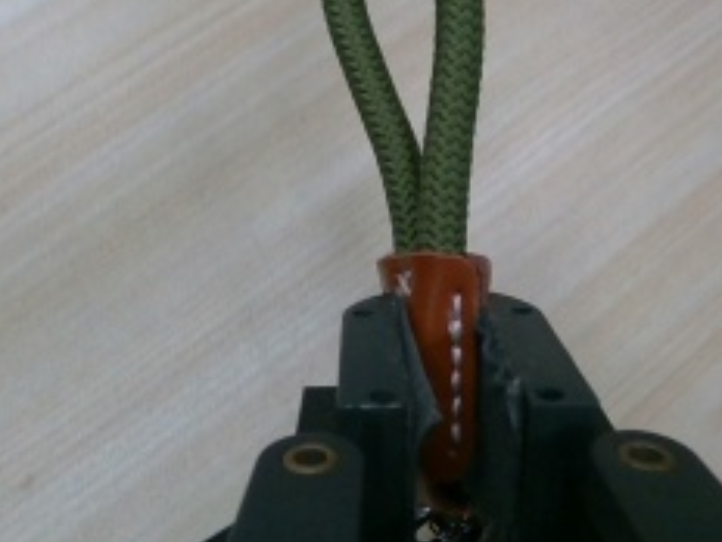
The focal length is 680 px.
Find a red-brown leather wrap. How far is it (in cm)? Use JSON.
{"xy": [434, 285], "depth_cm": 9.7}
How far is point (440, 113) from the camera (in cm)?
9.8
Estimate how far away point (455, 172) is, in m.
0.099
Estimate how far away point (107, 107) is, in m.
0.170
